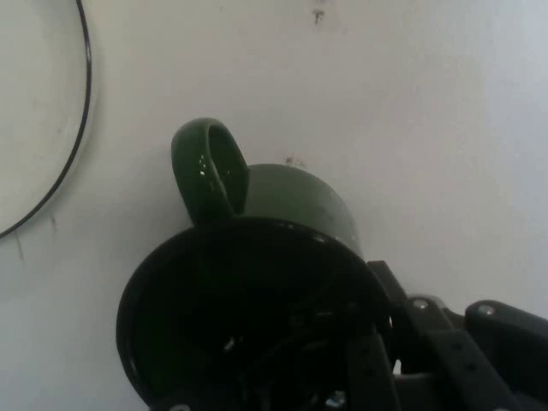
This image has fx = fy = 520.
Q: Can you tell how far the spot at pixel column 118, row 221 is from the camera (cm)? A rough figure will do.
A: ~27 cm
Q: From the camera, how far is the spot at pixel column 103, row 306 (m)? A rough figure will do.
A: ~0.28 m
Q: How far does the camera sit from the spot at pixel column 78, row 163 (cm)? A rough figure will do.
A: ~27 cm
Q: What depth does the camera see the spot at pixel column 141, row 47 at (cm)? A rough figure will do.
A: ~26 cm
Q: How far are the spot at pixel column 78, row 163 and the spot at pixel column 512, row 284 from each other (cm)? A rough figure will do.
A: ~22 cm
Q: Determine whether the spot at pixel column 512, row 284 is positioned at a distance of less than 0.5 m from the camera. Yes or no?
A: yes
